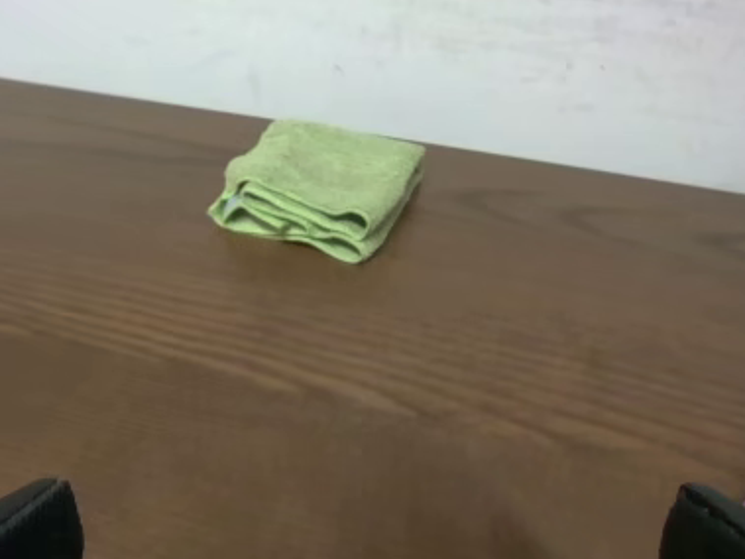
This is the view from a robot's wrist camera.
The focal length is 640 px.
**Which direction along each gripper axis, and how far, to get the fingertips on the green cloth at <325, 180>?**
3.1 cm to the left, 6.1 cm down and 38.6 cm forward

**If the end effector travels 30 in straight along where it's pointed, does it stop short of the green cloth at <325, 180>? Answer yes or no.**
no

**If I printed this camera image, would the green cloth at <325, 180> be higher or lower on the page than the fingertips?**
higher

